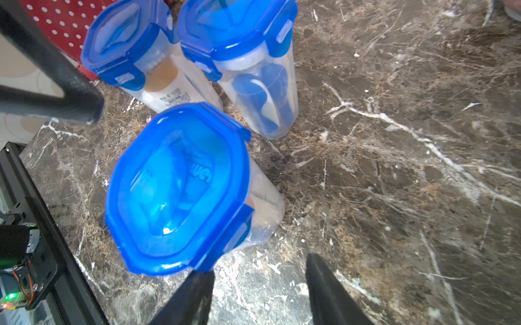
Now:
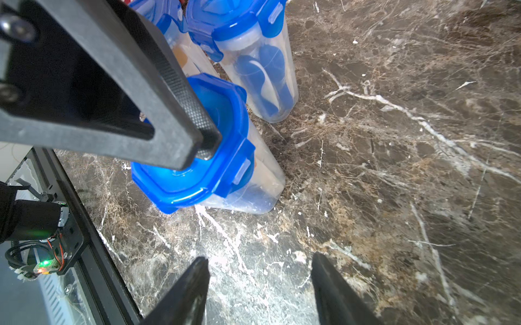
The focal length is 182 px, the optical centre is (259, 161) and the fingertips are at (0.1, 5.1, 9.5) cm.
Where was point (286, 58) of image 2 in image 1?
[289, 75]
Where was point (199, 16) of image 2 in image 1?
[194, 30]
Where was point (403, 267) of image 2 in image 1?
[415, 302]
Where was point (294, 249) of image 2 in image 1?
[298, 281]
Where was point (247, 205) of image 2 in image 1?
[245, 243]
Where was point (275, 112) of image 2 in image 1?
[274, 129]
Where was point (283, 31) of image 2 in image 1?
[289, 49]
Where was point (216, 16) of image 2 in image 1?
[214, 32]
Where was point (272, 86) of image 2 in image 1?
[273, 105]
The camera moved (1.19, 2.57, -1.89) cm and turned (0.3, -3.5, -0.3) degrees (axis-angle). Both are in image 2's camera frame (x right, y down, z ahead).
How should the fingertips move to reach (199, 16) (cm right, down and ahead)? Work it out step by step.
Match in image 1: (194, 30)
Lens distortion: small, but non-square pixels can throw off triangulation
Depth by eye ≈ 15.2 cm
Right of the camera ≈ -5.1 cm
Down from the camera ≈ -11.3 cm
Offset = (right, down, depth) - fingertips = (-5.1, -11.3, 15.2) - (0.1, 5.1, 9.5) = (-5.2, -16.4, 5.7) cm
If I closed now, would that point be between the fingertips? no
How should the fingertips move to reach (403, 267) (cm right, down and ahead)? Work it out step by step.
Match in image 1: (415, 302)
Lens distortion: small
Without the rotation = (415, 302) rotated by (-0.3, 3.5, 0.3) degrees = (435, 313)
Parallax in y = 313 - 267 = 46 px
Pixels from centre = 313 - 161 = 152 px
Depth = (focal length · move down - pixels from centre · move ahead) / parallax = (182 · 2.57 - 152 · (-1.89)) / 46 = (467.74 - (-287.28)) / 46 = 755.02 / 46 = 16.4 cm
Right of the camera ≈ 13.0 cm
Down from the camera ≈ 8.9 cm
Offset = (right, down, depth) - fingertips = (13.0, 8.9, 16.4) - (0.1, 5.1, 9.5) = (12.9, 3.8, 6.9) cm
If I closed now, would that point be between the fingertips? no
